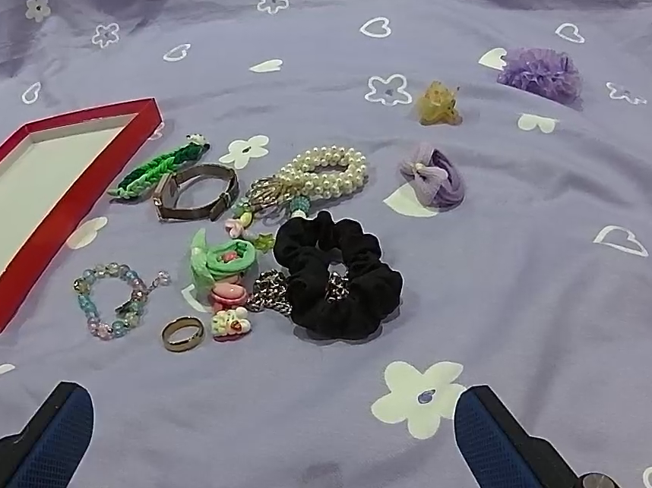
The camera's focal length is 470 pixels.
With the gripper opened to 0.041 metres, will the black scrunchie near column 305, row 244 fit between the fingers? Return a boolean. False
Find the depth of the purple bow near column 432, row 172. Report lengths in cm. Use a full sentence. From where the picture was taken, the purple bow near column 432, row 172 is about 28.2 centimetres away.
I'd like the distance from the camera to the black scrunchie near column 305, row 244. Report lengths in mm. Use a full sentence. The estimated depth of the black scrunchie near column 305, row 244 from the camera is 265 millimetres.
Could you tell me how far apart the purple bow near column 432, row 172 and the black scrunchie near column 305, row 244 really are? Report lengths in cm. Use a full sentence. The real-world distance between the purple bow near column 432, row 172 and the black scrunchie near column 305, row 244 is approximately 9.7 centimetres.
